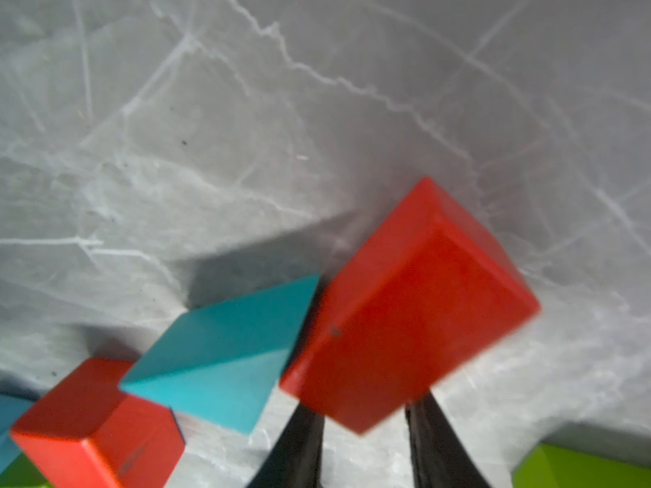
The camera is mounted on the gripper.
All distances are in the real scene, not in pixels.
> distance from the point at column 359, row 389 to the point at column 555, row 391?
Around 8.7 centimetres
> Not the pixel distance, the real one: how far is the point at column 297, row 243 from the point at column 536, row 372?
Around 9.9 centimetres
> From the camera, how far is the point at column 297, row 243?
Around 9.0 centimetres
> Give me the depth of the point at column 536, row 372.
Around 9.5 centimetres
